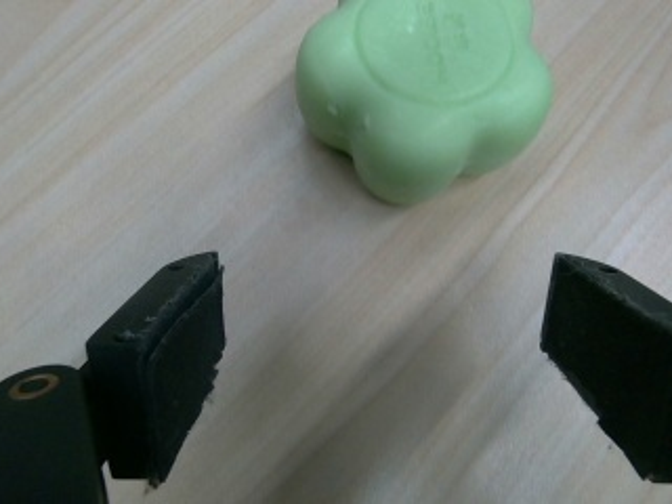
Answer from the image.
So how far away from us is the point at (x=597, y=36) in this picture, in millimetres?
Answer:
Approx. 151 mm
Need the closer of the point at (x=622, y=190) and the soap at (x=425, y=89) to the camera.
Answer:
The soap at (x=425, y=89)
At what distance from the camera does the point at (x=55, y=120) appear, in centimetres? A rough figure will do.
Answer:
Approx. 14 cm
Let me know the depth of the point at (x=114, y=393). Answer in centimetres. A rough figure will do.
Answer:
Approx. 6 cm
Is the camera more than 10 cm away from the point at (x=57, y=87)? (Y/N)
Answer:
Y
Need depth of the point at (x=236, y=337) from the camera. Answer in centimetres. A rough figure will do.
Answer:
Approx. 13 cm
